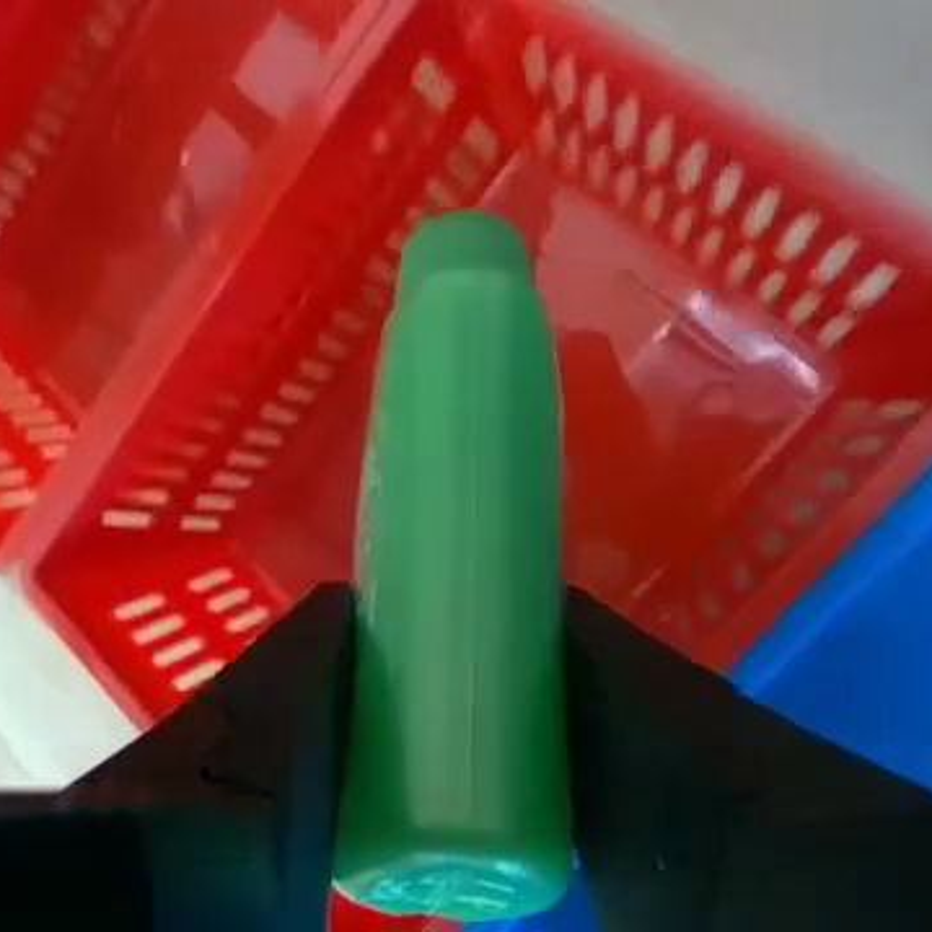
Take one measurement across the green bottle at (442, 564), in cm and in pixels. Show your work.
Actual span ≈ 2.3 cm
Edges: (357, 559), (561, 573)
Span in pixels = √((561 - 357)² + (573 - 559)²) = 204 px
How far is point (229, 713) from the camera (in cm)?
7.1
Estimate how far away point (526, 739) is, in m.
0.08
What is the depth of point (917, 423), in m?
0.12
